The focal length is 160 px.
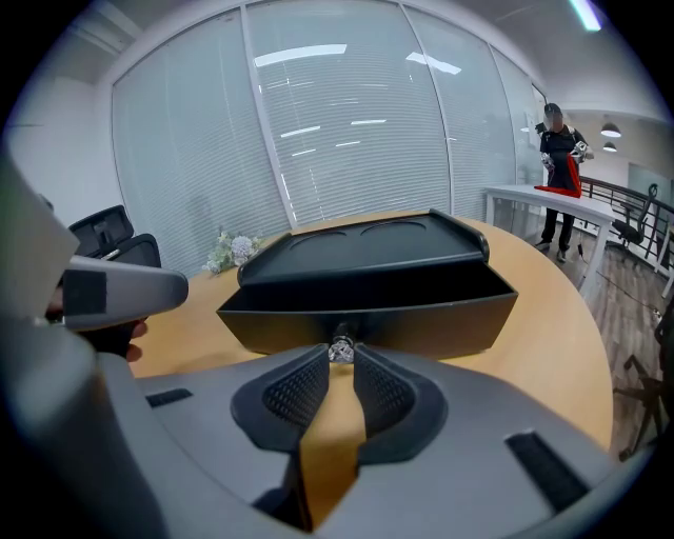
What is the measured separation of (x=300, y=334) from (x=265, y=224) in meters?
0.803

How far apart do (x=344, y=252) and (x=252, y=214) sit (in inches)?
31.14

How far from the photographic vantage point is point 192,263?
2.472 feet

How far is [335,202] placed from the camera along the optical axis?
0.805 metres

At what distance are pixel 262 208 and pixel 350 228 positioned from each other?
2.329 ft

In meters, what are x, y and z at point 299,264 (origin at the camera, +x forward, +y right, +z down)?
(0.150, -0.039, -0.004)

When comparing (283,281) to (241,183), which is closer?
(283,281)

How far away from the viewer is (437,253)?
0.111 m

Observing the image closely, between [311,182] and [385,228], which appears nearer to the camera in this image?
[385,228]

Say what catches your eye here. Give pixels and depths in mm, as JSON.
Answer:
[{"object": "drawer knob", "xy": [340, 347], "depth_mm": 99}]

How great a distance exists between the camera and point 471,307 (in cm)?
8.7

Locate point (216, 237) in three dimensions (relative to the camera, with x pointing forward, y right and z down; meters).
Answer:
(0.737, -0.676, -0.171)

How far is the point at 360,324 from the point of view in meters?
0.107

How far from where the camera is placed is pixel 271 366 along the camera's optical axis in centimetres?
6.5

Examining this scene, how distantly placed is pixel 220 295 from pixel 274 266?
0.227 metres

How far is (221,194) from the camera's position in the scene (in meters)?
0.657

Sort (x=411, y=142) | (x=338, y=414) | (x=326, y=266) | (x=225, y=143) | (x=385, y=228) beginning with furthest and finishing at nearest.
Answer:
1. (x=411, y=142)
2. (x=225, y=143)
3. (x=385, y=228)
4. (x=326, y=266)
5. (x=338, y=414)

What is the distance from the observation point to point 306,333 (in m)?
0.117
